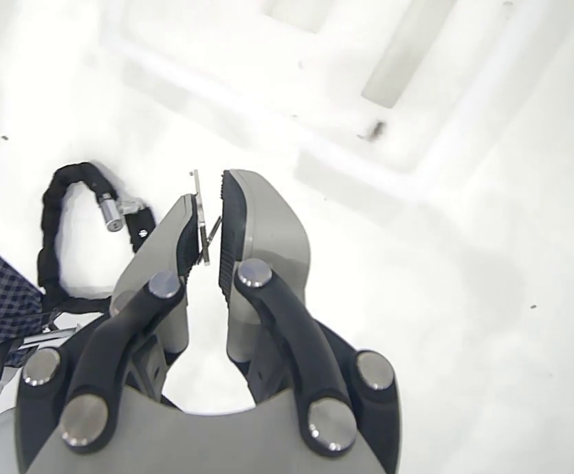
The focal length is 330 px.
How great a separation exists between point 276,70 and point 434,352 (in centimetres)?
27.7

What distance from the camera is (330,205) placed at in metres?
0.30

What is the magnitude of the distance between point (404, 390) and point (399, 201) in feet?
0.59

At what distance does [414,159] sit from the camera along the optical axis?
24.0 centimetres

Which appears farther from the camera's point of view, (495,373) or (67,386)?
(495,373)

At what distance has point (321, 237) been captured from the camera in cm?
31.5

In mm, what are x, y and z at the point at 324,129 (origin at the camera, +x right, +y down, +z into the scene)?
(28, -81, 249)

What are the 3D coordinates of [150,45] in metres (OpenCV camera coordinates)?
(-0.120, -0.171, 0.258)

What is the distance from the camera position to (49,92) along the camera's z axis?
0.34 m

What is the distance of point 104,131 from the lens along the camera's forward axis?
33.7cm

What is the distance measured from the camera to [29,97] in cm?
34.5

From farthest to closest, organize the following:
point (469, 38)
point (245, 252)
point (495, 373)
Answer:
1. point (495, 373)
2. point (469, 38)
3. point (245, 252)

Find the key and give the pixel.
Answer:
(200, 219)

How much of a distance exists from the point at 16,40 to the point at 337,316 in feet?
1.63

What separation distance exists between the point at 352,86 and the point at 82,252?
1.260ft

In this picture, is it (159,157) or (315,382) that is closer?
(315,382)

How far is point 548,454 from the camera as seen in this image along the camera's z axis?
0.32m

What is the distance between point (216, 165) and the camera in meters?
0.32
